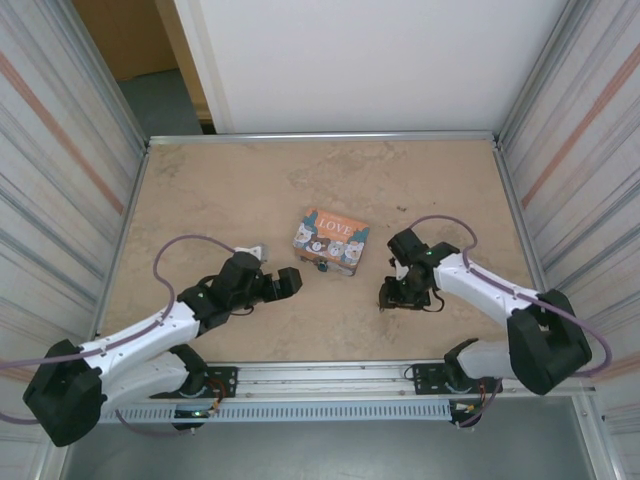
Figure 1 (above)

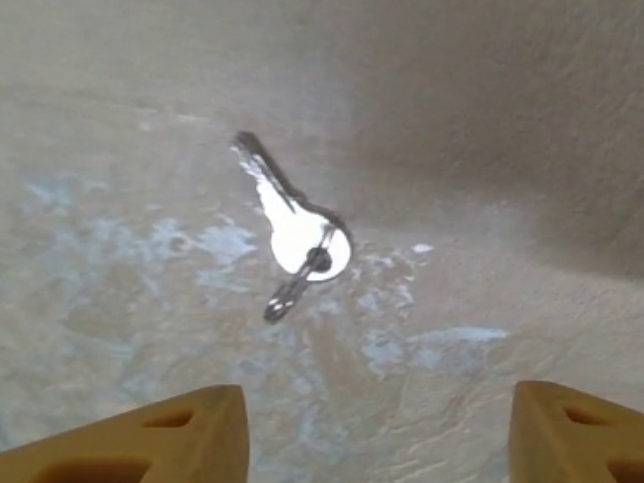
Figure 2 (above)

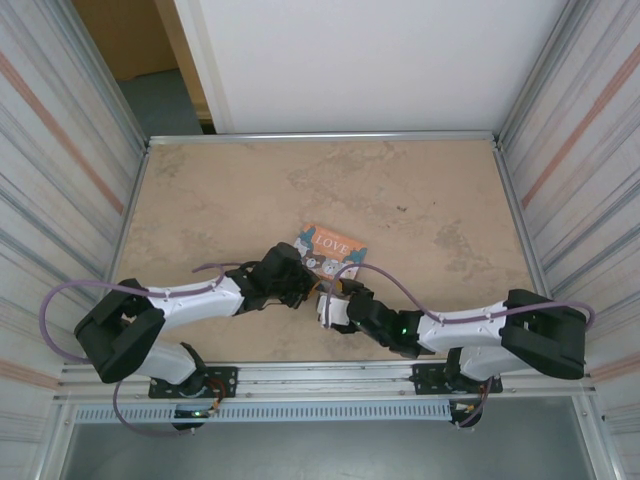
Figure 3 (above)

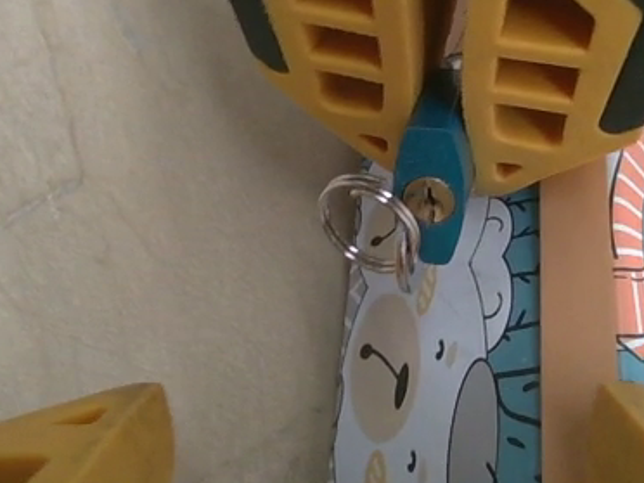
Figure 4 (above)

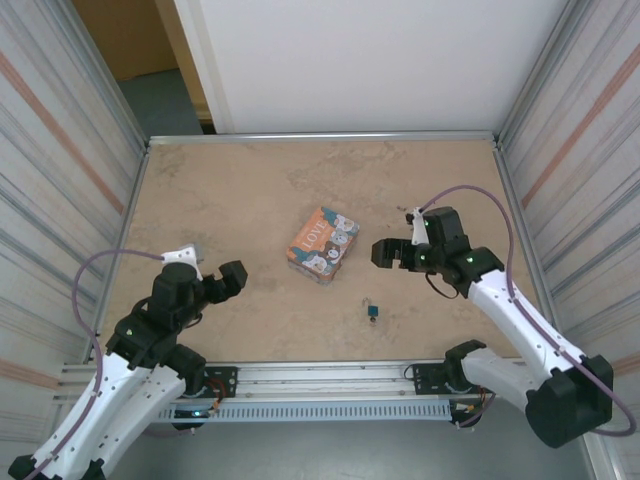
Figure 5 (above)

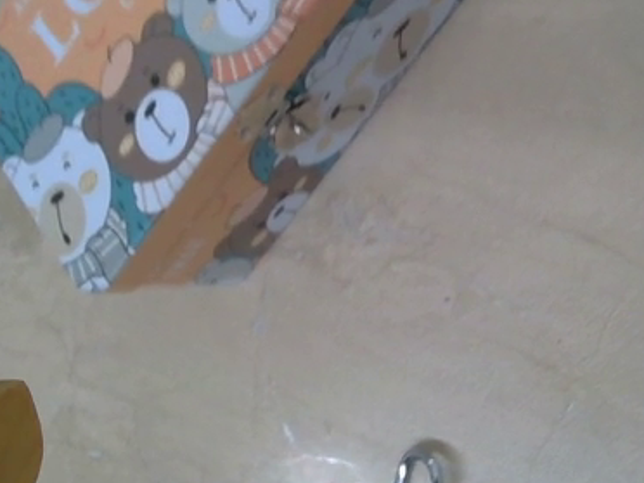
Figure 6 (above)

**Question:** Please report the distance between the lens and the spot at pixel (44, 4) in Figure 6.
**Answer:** About 258mm

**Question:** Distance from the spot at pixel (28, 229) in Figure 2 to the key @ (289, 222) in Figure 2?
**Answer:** About 60mm

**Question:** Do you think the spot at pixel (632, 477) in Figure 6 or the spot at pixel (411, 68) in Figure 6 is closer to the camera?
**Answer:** The spot at pixel (632, 477) in Figure 6

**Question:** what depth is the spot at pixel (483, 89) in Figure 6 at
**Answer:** About 238mm

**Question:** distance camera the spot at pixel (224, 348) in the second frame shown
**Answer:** About 147mm

